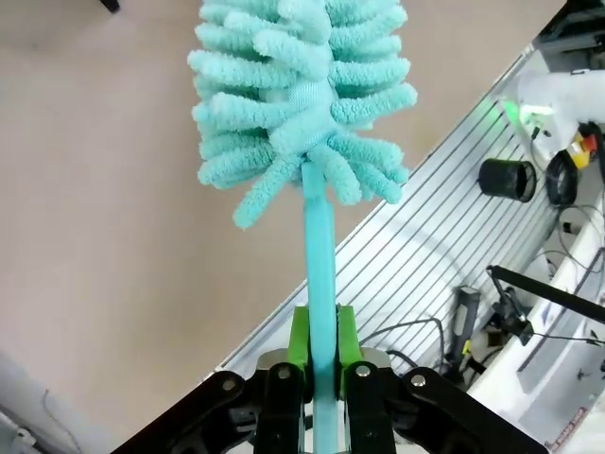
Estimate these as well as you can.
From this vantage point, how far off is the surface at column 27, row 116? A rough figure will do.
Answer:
Approximately 27 cm
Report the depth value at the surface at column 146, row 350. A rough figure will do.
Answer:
Approximately 37 cm
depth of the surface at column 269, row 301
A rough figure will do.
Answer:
Approximately 41 cm
